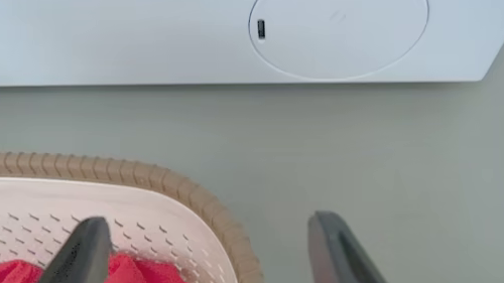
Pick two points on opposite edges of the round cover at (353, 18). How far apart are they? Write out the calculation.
Actual size: about 9.6 cm
Endpoints: (250, 18), (427, 18)
Size in the image = 427 - 250 = 177 px
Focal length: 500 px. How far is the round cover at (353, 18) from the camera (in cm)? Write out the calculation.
Depth = focal length * actual size / size in the image = 500 * 9.6 / 177 = 27.1 cm
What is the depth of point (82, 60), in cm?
34.9
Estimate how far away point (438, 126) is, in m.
0.350
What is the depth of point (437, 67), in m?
0.310
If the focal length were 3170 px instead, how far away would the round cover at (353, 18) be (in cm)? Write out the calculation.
Depth = focal length * actual size / size in the image = 3170 * 9.6 / 177 = 171.9 cm
